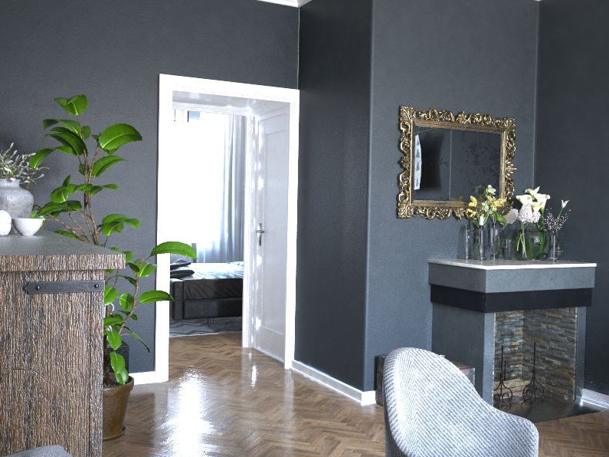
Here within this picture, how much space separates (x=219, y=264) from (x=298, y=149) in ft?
11.0

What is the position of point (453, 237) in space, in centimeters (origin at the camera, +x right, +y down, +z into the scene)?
(108, 6, 489)

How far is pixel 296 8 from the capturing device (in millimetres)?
5528

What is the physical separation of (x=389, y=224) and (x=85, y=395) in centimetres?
312

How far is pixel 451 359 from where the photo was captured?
4.62 meters

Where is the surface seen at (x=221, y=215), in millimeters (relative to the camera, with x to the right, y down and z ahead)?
(-1220, -198, 10081)

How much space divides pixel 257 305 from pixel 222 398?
1.74 metres

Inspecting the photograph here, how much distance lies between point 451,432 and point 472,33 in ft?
11.0

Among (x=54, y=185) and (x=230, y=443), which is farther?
(x=54, y=185)

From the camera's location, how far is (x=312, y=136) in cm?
530

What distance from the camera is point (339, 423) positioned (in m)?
4.14

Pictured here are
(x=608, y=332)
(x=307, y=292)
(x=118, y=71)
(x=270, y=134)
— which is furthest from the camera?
(x=270, y=134)

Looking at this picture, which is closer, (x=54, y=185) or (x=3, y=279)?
(x=3, y=279)

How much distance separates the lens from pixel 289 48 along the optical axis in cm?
551

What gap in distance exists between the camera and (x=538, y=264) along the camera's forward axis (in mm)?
4439

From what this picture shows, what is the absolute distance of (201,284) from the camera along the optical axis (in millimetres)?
7161

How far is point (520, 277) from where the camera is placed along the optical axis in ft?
14.4

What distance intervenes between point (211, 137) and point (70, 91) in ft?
17.2

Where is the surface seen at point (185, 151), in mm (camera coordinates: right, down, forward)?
(-1704, -1106, 9823)

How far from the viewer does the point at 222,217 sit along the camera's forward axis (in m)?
10.1

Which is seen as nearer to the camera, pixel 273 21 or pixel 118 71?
pixel 118 71

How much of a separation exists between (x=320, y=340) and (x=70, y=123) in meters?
2.40

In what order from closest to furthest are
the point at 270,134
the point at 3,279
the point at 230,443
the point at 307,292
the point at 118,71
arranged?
the point at 3,279 < the point at 230,443 < the point at 118,71 < the point at 307,292 < the point at 270,134
